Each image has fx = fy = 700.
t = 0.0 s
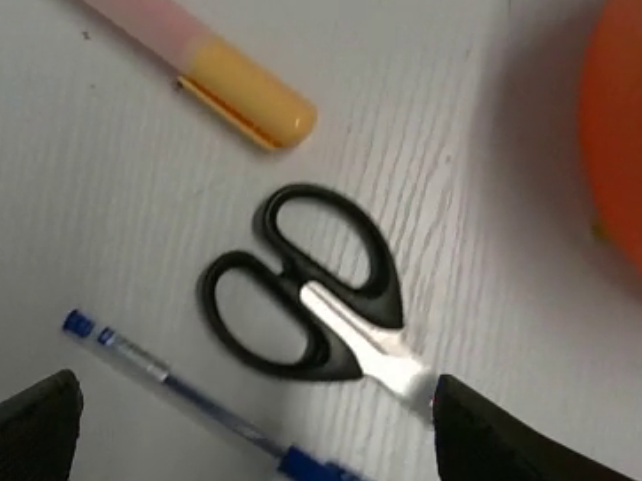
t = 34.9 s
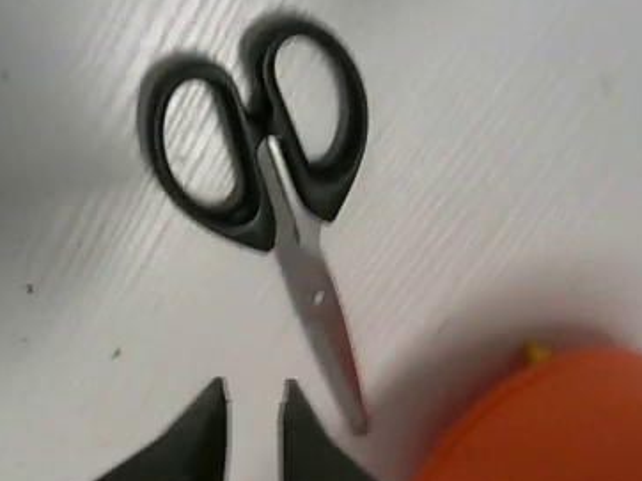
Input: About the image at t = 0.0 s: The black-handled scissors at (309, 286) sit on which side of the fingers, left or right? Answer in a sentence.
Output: For alignment with the black-handled scissors at (309, 286), the direction of travel is right.
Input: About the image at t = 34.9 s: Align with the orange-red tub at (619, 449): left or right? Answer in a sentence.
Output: To reach the orange-red tub at (619, 449), the hand has to go right.
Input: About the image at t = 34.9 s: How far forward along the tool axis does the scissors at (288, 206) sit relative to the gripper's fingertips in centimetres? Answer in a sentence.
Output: The approach-axis offset between the TCP and the scissors at (288, 206) is 8 centimetres.
